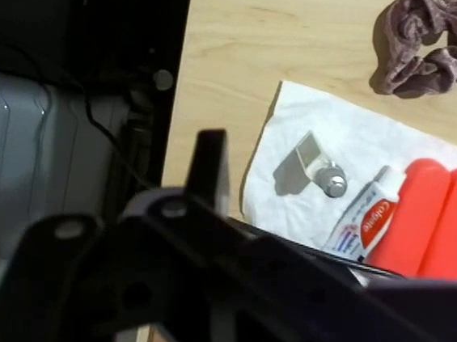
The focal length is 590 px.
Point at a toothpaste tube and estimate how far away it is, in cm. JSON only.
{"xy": [361, 227], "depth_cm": 50.6}
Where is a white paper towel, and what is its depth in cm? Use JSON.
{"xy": [369, 142], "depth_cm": 49.4}
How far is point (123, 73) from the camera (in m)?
1.045
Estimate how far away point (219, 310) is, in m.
0.095
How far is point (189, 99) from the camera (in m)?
0.468
